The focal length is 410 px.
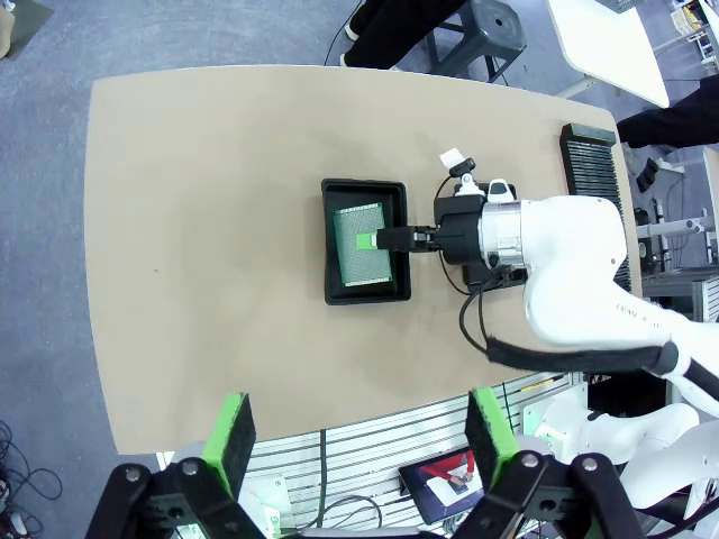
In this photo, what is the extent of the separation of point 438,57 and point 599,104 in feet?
4.214

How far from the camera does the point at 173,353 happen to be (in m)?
0.543

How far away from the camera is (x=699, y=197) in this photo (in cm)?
264.3

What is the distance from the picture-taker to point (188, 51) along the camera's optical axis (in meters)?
1.350

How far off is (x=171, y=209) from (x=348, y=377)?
0.377 meters

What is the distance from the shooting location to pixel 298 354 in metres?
0.603

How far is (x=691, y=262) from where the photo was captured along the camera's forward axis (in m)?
2.545

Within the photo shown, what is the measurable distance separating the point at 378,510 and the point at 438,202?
664 mm

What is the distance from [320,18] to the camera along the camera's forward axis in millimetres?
1547

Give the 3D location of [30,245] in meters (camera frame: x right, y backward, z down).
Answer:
(-1.217, -1.139, -0.108)

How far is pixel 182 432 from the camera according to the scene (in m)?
0.539

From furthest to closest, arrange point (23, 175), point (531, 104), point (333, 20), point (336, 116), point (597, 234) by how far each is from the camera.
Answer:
1. point (333, 20)
2. point (23, 175)
3. point (531, 104)
4. point (336, 116)
5. point (597, 234)

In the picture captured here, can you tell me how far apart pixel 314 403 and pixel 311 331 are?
0.114m

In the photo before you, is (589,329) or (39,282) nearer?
(589,329)

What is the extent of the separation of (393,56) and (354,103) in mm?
866

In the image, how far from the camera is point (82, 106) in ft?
3.956

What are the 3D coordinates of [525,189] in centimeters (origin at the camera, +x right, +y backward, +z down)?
(33.4, -75.8, -17.3)

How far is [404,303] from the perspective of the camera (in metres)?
0.663

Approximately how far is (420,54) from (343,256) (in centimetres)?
148.9

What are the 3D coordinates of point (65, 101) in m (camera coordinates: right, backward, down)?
(-1.152, -1.179, -0.679)

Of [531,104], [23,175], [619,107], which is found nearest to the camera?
[531,104]

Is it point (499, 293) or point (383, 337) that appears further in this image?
point (499, 293)

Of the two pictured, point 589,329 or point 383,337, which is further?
point 383,337
